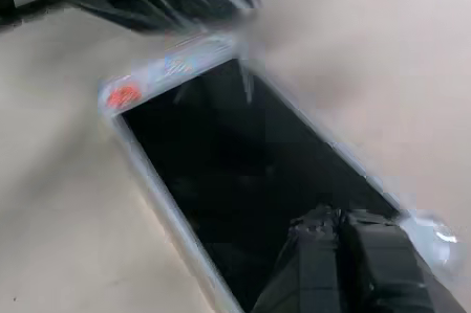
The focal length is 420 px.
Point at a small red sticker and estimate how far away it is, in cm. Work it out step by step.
Pixel: (127, 93)
Opposite edges: (107, 103), (139, 88)
Apparent size = √((139 − 107)² + (103 − 88)²) = 35 px
Physical size ≈ 1.3 cm
Distance = focal length × physical size ÷ apparent size = 420 × 1.3 ÷ 35 = 15.6 cm
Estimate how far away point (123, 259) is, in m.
0.120
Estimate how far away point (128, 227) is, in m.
0.125
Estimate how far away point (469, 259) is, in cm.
10.7
